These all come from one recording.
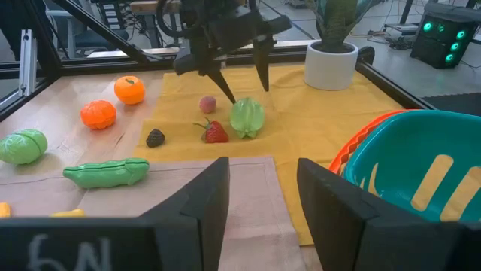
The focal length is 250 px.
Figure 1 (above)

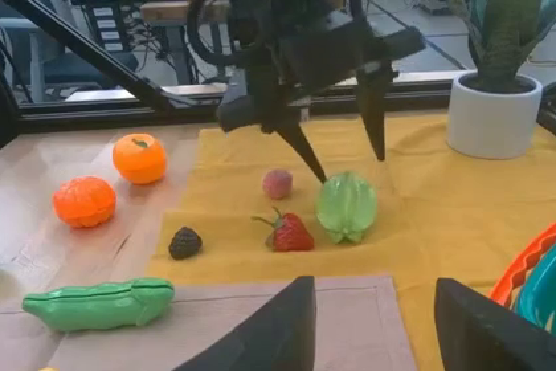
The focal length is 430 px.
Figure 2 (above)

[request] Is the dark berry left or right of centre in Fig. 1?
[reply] left
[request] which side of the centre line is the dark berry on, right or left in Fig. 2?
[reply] left
